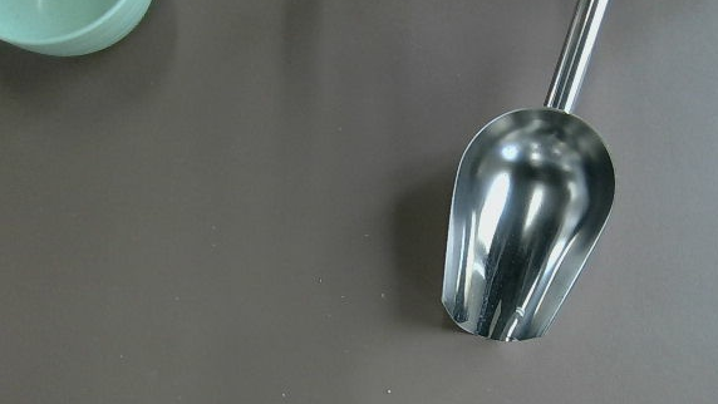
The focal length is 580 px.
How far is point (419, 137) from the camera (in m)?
0.402
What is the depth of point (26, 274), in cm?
40.0
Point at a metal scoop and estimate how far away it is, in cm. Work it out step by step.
Position in the image: (534, 186)
Opposite edges: (469, 144), (612, 164)
Size in pixels = √((612 - 469)² + (164 - 144)²) = 144 px
True size ≈ 8.6 cm
Distance from the camera = focal length · true size / size in pixels = 580 · 8.6 / 144 = 34.6 cm
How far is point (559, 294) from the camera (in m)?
0.362
